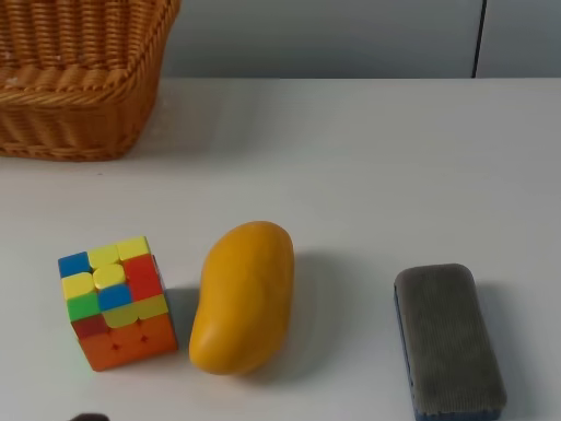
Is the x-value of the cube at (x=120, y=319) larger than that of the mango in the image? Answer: No.
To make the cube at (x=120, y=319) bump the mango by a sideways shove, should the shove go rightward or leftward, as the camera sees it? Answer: Rightward.
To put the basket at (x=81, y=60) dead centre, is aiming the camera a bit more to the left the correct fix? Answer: Yes.
